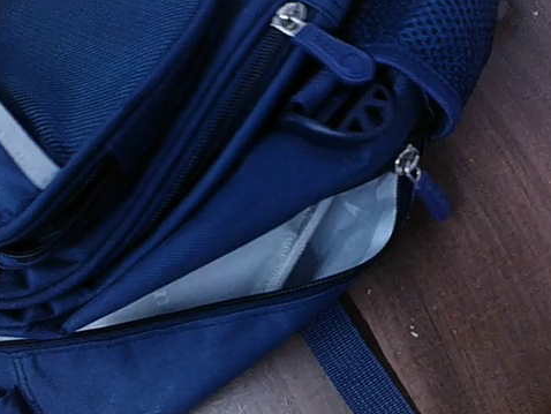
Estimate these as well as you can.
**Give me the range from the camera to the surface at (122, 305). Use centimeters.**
I'd say 11.9 cm.

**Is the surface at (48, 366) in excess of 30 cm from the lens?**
No

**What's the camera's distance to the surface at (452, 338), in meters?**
Around 0.156 m.

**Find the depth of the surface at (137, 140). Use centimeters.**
Estimated at 11.3 cm.

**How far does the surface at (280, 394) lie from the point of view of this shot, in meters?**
Around 0.170 m.

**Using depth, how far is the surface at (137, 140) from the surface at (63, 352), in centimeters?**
Roughly 8.8 cm in a straight line.

